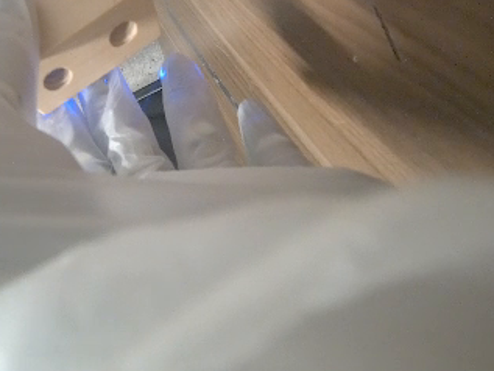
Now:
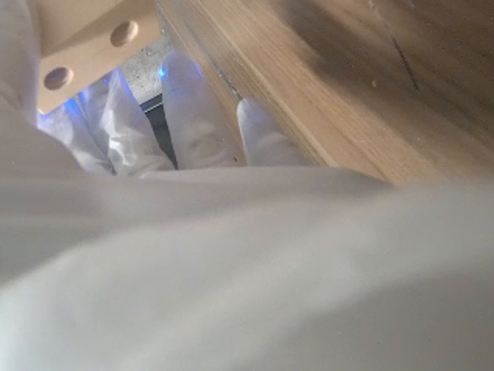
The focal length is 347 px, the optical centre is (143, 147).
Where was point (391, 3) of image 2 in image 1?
out of view
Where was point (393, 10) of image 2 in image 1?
out of view
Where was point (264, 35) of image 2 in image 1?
[246, 19]
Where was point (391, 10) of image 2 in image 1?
out of view
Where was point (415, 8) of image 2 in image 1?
out of view
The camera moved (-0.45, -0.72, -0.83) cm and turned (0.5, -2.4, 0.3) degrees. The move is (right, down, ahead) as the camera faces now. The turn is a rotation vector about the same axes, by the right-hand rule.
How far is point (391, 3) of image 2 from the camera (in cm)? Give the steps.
Same point in image 1: out of view, so can't triangulate
Depth by eye ≈ 12.7 cm
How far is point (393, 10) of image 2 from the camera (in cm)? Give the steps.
Same point in image 1: out of view, so can't triangulate
Depth by eye ≈ 12.8 cm
